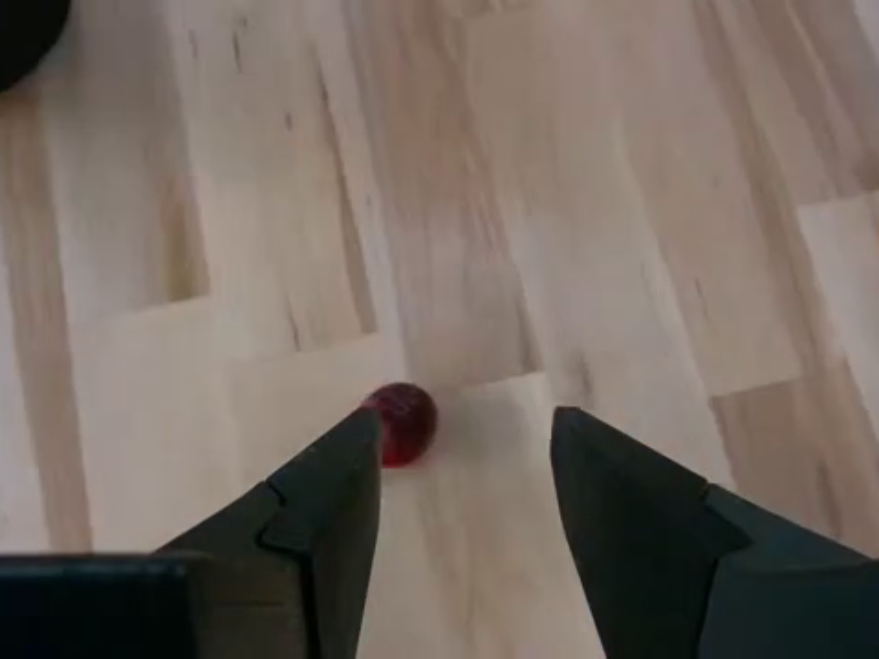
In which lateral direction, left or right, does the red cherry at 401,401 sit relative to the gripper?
left
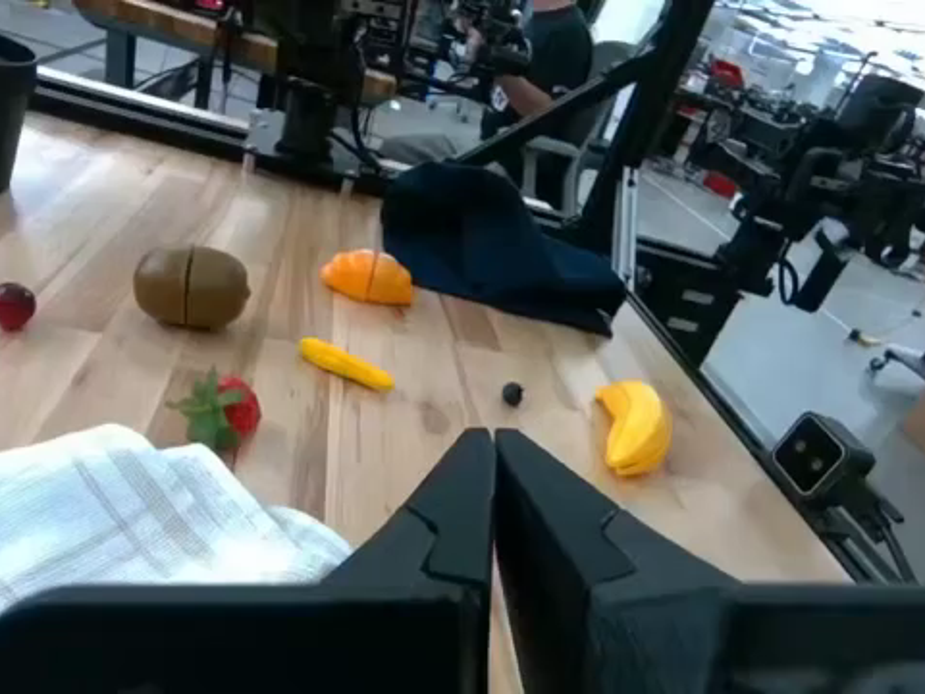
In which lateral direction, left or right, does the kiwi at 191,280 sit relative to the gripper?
left
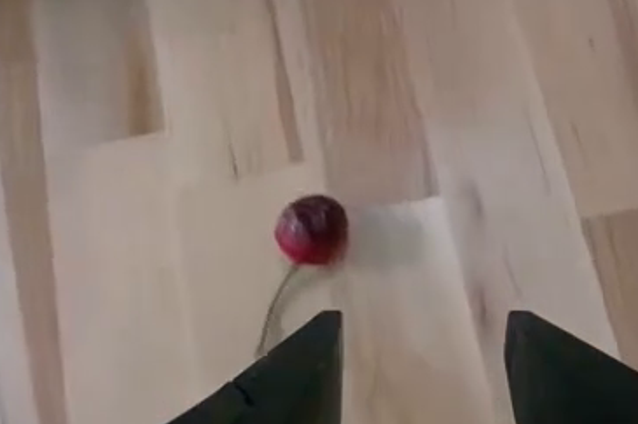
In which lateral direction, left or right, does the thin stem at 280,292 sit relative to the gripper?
left
